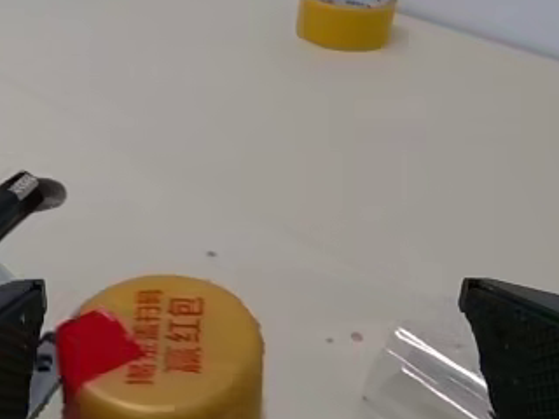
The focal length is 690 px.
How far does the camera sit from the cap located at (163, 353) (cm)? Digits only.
9.1
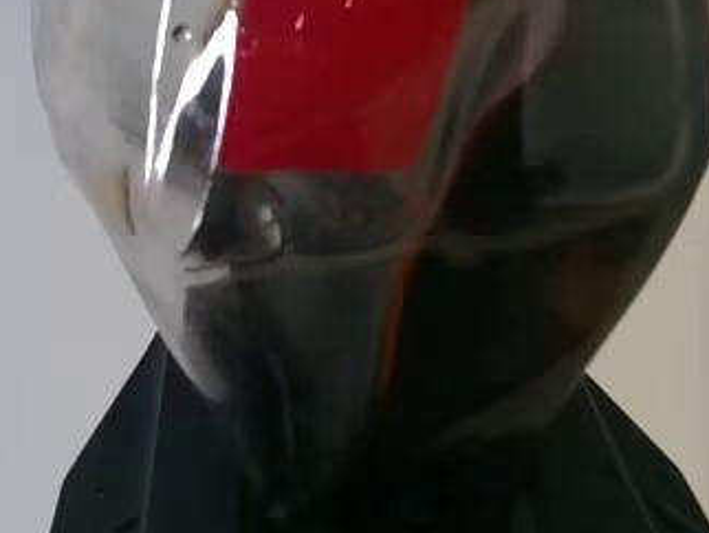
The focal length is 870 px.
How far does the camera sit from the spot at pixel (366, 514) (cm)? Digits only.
6.9
